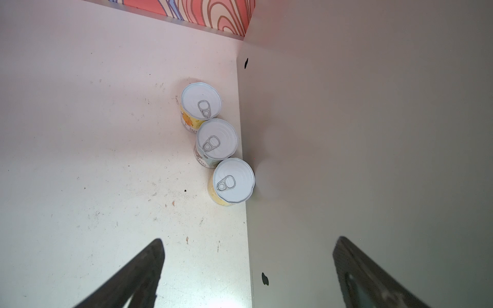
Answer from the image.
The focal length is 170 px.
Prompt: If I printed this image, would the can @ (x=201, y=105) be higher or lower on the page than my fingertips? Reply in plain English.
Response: In the image, the can @ (x=201, y=105) appears higher than the fingertips.

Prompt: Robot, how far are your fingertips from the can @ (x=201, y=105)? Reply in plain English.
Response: Around 27.4 centimetres to the can @ (x=201, y=105).

